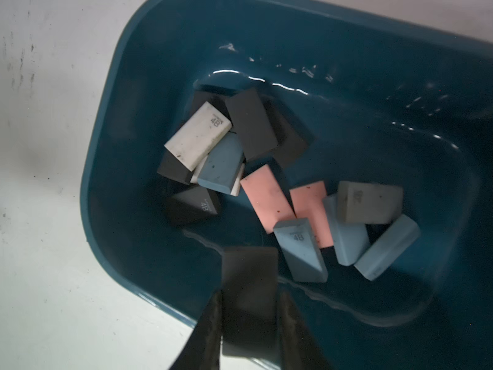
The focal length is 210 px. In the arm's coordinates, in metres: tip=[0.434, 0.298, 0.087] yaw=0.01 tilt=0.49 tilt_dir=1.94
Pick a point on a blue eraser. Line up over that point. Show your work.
Blue eraser: at (348, 233)
Where the gripper would land: (248, 302)
Offset right in the picture ≈ 0.057 m
Offset up in the picture ≈ 0.019 m
Picture right, in the arm's axes = (cos(yaw), sin(yaw)) = (cos(0.01), sin(0.01)) = (1.000, 0.010)
Picture up, in the arm's axes = (-sin(yaw), cos(yaw)) = (-0.010, 1.000)
Move = offset right × picture right + offset up × picture up = 0.057 × (1.000, 0.010) + 0.019 × (-0.010, 1.000) = (0.057, 0.020) m
Goal = tip + move = (0.434, 0.298) + (0.057, 0.020) = (0.491, 0.318) m
Length of the move = √(0.057² + 0.020²) = 0.060 m
Lined up before the move (within 0.02 m)? 0.060 ≥ 0.02, so no
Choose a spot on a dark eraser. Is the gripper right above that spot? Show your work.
Dark eraser: at (250, 121)
Where the gripper would land: (248, 302)
Offset right in the picture ≈ -0.009 m
Offset up in the picture ≈ 0.091 m
Picture right, in the arm's axes = (cos(yaw), sin(yaw)) = (cos(0.01), sin(0.01)) = (1.000, 0.010)
Picture up, in the arm's axes = (-sin(yaw), cos(yaw)) = (-0.010, 1.000)
Move = offset right × picture right + offset up × picture up = -0.009 × (1.000, 0.010) + 0.091 × (-0.010, 1.000) = (-0.010, 0.091) m
Goal = tip + move = (0.434, 0.298) + (-0.010, 0.091) = (0.424, 0.389) m
Length of the move = √((-0.010)² + 0.091²) = 0.092 m
Lined up (within 0.02 m)? 0.092 ≥ 0.02, so no
